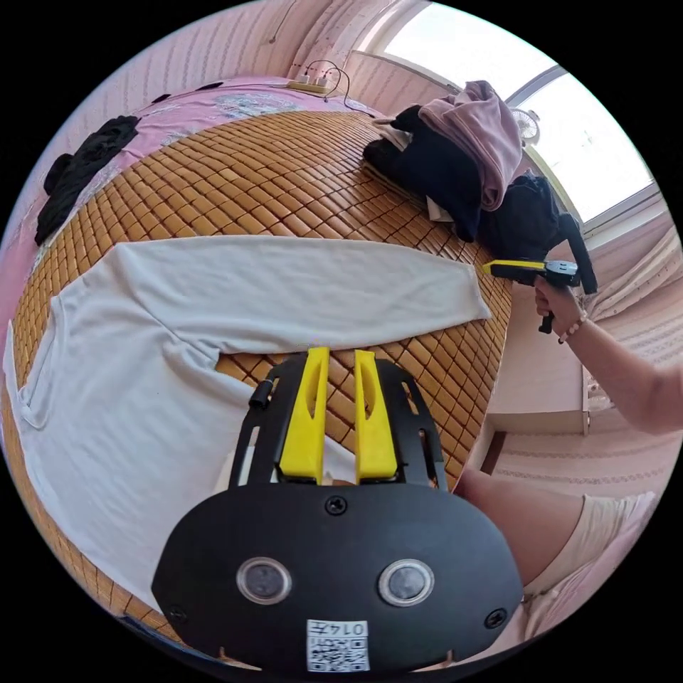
How far would I have to move to get from the surface at (x=237, y=408) to the surface at (x=385, y=252) in a straight line?

31.3 centimeters.

Of the two, the surface at (x=237, y=408) and the surface at (x=415, y=265), which one is farther back?

The surface at (x=415, y=265).

How far back from the lens is the surface at (x=254, y=260)?

23.1 centimeters.

How far from the camera would you say the surface at (x=217, y=332) is?

19.5 centimeters.

